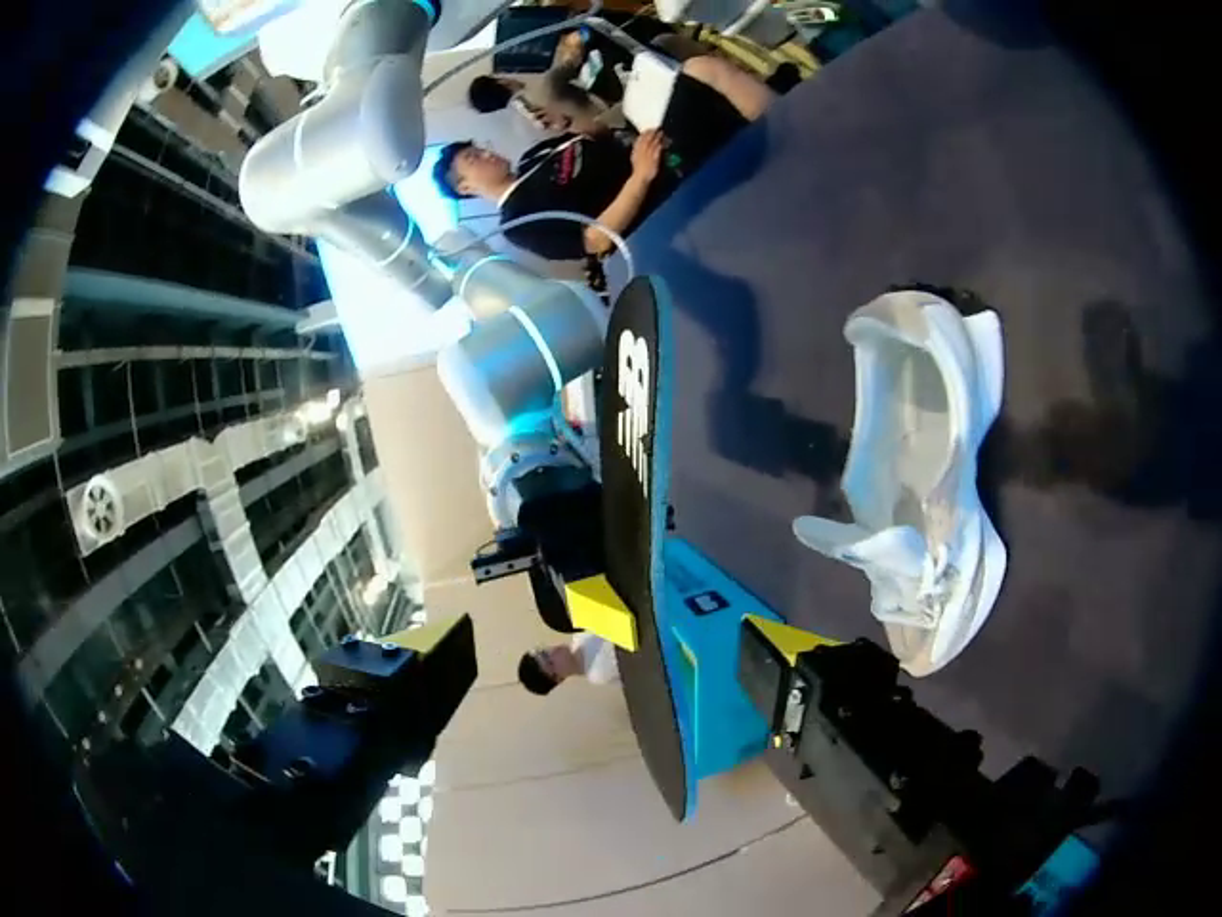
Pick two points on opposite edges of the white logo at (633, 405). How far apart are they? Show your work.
True size ≈ 4.7 cm
Opposite edges: (633, 337), (633, 469)
Size in the image = 469 − 337 = 132 px
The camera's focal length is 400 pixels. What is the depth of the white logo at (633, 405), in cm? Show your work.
Distance from the camera = focal length × true size ÷ size in the image = 400 × 4.7 ÷ 132 = 14.2 cm
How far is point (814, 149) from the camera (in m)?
0.269
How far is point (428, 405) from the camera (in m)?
2.154
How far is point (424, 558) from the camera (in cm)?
254.3
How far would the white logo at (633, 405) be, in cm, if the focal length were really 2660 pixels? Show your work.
Distance from the camera = focal length × true size ÷ size in the image = 2660 × 4.7 ÷ 132 = 94.7 cm
